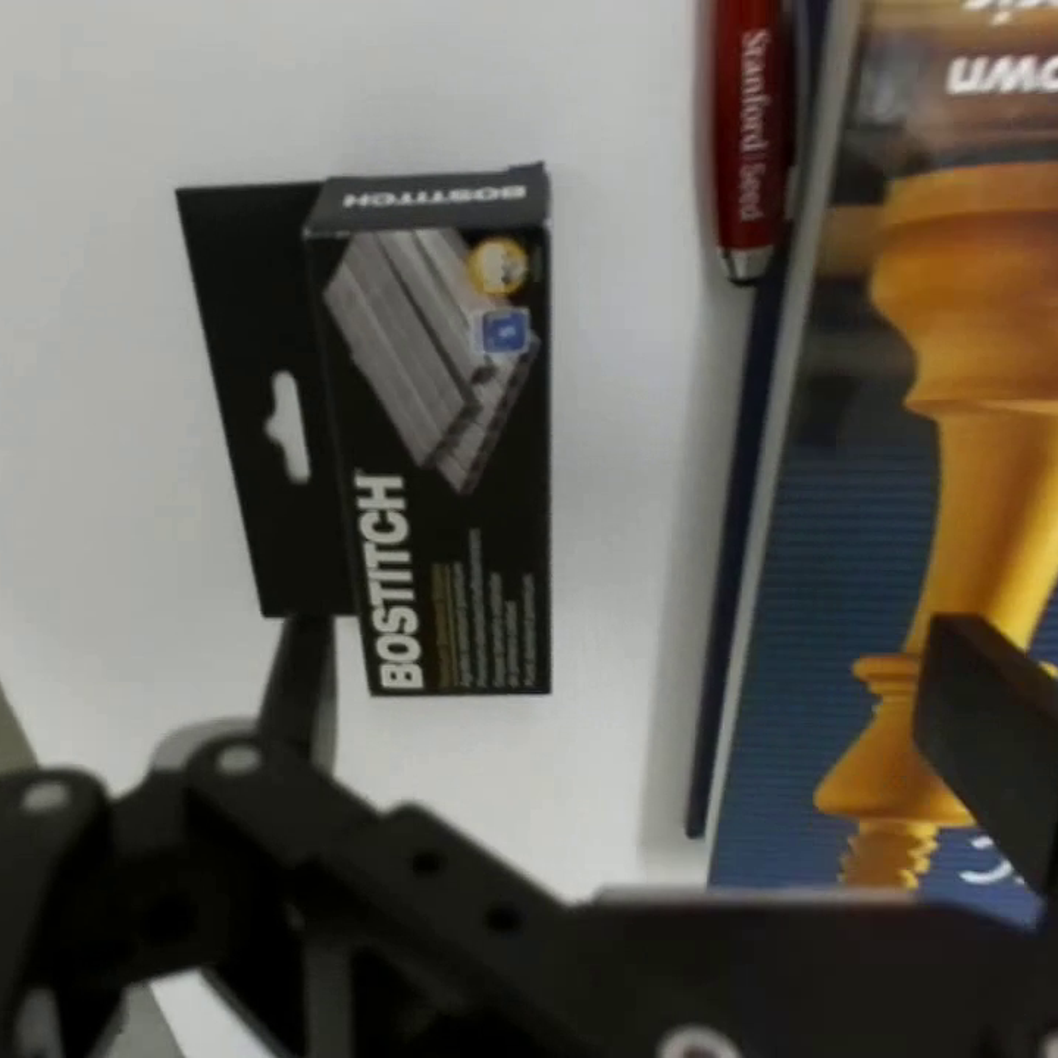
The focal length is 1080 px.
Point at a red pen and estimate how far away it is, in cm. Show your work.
Position in the image: (748, 141)
Endpoints: (711, 142), (789, 142)
Size in pixels = 789 − 711 = 78 px
True size ≈ 1.3 cm
Depth = focal length × true size ÷ size in pixels = 1080 × 1.3 ÷ 78 = 18.0 cm
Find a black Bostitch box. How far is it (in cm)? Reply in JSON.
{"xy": [441, 441], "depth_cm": 18.5}
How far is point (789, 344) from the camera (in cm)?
18.3
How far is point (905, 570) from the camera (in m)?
0.199
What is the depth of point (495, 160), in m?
0.200
